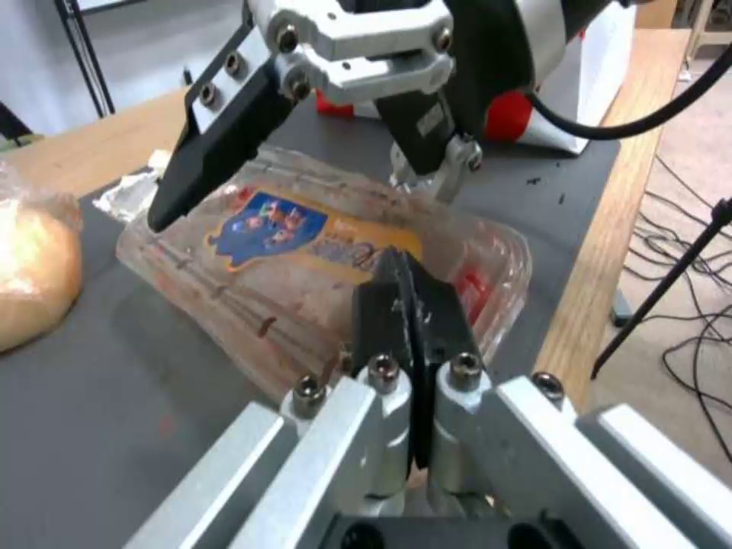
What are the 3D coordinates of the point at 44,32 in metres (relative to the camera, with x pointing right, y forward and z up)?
(-1.748, 2.018, 0.987)

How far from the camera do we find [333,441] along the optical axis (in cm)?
7.2

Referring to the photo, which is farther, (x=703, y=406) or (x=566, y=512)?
(x=703, y=406)

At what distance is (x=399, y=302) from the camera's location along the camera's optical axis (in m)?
0.12

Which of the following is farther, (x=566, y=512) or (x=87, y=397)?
(x=87, y=397)

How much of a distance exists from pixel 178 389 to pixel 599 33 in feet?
1.02

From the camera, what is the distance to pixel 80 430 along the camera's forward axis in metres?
0.17

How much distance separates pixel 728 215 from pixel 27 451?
1165 mm

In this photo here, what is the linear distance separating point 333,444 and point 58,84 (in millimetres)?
2818

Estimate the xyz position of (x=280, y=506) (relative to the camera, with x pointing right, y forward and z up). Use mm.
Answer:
(-14, 61, -29)

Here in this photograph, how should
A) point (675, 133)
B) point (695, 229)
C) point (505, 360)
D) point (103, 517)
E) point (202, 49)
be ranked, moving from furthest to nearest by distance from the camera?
point (202, 49) > point (675, 133) > point (695, 229) > point (505, 360) > point (103, 517)

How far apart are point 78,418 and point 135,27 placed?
9.405ft

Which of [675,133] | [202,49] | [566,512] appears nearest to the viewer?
[566,512]

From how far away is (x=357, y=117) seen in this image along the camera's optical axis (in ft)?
1.35

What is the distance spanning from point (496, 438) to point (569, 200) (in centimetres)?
22.3

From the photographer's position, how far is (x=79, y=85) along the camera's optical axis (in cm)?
219.4

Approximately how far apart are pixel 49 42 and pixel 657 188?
10.458 ft

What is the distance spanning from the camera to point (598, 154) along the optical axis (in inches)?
11.77

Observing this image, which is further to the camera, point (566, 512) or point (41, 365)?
point (41, 365)

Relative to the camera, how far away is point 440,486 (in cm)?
10.1

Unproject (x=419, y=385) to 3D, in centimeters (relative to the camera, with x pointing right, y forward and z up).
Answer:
(1.6, 10.4, -2.4)

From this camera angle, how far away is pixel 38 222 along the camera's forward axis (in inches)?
8.78

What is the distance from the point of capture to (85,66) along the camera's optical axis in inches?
77.54
